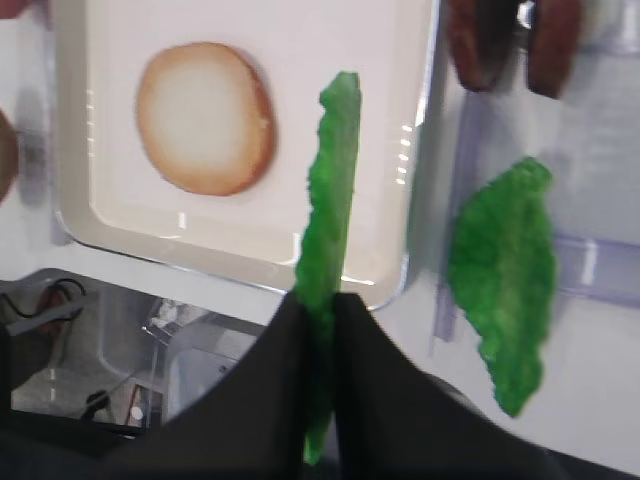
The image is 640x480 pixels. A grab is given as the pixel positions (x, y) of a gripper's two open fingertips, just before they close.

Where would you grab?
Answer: [[443, 262], [613, 293]]

